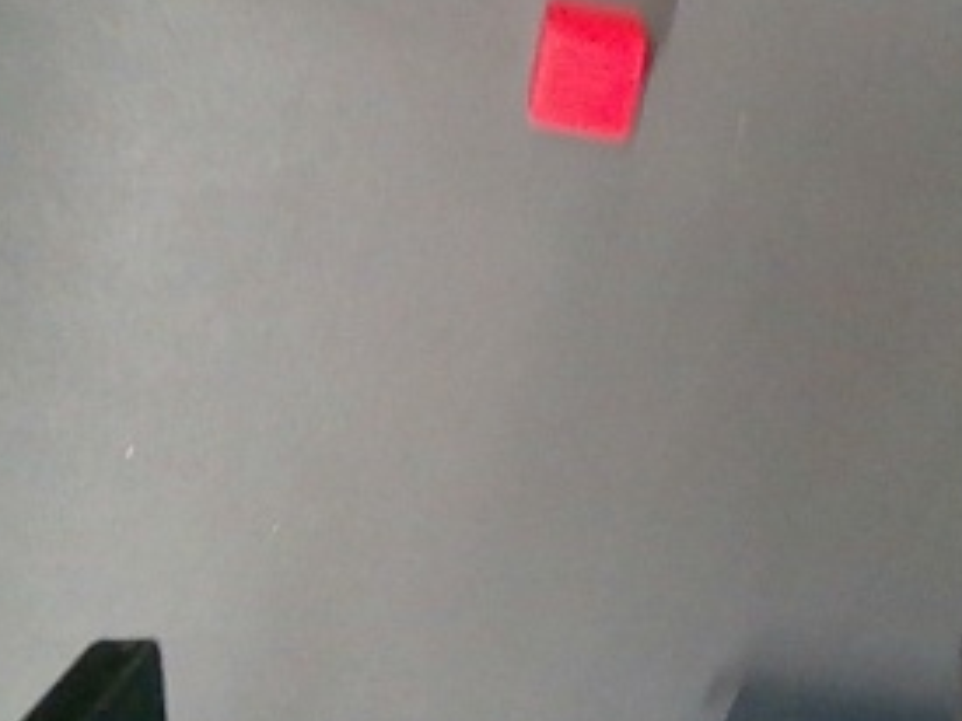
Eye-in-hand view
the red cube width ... 0.038 m.
